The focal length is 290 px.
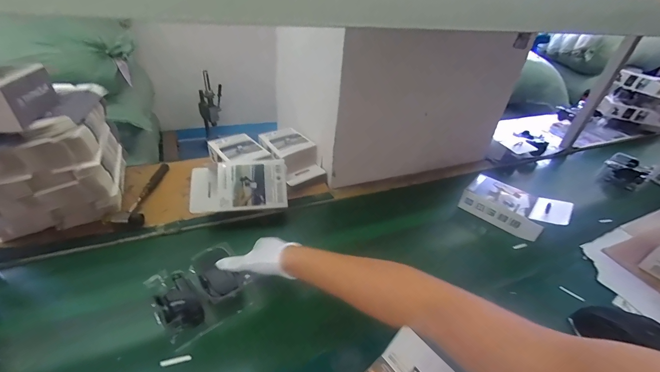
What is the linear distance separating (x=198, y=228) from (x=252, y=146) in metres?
0.325

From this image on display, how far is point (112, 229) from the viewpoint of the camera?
2.337 ft

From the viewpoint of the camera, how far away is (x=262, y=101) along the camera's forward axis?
7.940ft

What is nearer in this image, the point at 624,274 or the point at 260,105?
the point at 624,274

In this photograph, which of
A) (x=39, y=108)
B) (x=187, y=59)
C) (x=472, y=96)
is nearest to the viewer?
(x=39, y=108)

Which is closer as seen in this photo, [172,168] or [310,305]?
[310,305]

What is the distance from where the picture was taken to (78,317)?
0.581 meters

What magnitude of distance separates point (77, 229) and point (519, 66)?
1260 millimetres

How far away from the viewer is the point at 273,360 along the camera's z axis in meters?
0.520

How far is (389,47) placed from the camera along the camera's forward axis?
3.455 ft

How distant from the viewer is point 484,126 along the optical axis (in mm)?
1106

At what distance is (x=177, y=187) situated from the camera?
862mm

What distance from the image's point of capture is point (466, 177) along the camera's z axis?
1.059 metres

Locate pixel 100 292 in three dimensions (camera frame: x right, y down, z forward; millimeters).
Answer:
(-499, 232, 625)

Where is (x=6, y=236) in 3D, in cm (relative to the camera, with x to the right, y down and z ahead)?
(-72.1, 11.1, 63.9)

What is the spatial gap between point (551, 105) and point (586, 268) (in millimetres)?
2084

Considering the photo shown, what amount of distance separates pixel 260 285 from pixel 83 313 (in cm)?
35.7

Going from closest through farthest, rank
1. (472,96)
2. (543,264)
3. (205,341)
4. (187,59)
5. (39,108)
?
1. (205,341)
2. (39,108)
3. (543,264)
4. (472,96)
5. (187,59)

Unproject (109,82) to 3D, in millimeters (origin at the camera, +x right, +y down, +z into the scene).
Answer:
(-1046, -488, 1363)

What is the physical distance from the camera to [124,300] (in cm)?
62.4

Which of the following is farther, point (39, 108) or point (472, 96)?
point (472, 96)

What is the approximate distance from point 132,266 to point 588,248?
1.185 metres

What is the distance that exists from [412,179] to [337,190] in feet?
0.947
